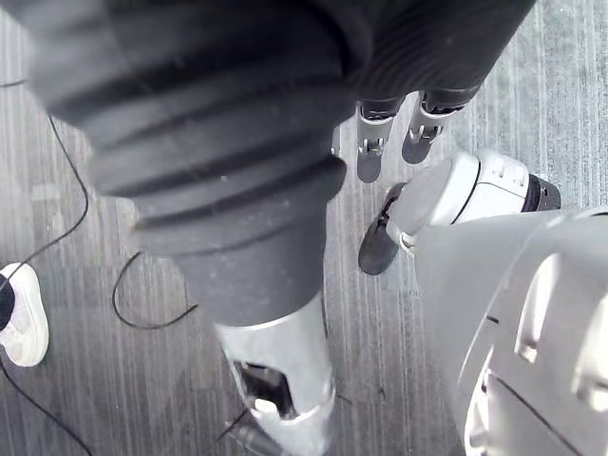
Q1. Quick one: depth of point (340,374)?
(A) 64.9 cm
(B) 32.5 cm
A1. A

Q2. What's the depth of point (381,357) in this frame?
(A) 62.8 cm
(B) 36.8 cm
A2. A

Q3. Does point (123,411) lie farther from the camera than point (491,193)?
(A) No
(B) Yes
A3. B

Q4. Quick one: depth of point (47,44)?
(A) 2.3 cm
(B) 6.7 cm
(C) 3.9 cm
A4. C

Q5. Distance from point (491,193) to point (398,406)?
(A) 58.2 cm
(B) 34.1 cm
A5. A

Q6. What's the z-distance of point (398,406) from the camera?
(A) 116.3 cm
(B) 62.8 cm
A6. B

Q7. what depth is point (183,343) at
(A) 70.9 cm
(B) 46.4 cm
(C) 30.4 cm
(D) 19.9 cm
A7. A

